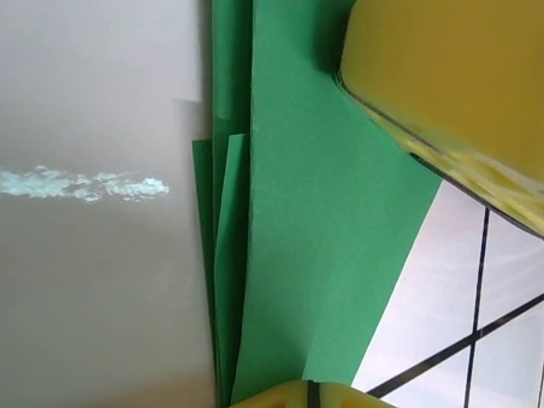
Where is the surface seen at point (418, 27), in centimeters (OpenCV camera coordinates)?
(2.1, -2.5, 6.7)

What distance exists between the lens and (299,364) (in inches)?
3.57

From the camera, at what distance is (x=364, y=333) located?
10.8 centimetres

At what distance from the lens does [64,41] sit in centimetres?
6.0

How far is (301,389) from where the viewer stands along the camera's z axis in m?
0.084

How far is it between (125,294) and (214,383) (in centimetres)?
2.4

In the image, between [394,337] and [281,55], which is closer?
[281,55]

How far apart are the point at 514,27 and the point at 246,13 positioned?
39 millimetres

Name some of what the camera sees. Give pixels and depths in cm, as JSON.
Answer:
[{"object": "paper", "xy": [308, 207], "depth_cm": 8.8}]

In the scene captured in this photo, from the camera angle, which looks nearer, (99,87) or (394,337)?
(99,87)

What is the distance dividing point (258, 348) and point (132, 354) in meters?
0.023

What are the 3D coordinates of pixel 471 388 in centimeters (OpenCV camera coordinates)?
(7.2, 6.6, 16.3)

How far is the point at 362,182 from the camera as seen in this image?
0.099 meters

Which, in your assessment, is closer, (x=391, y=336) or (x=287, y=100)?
(x=287, y=100)

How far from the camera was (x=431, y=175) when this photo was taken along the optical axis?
4.73 inches

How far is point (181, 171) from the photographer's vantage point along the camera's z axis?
2.85 inches

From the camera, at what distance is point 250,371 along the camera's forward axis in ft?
0.272

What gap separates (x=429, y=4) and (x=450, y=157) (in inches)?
0.98
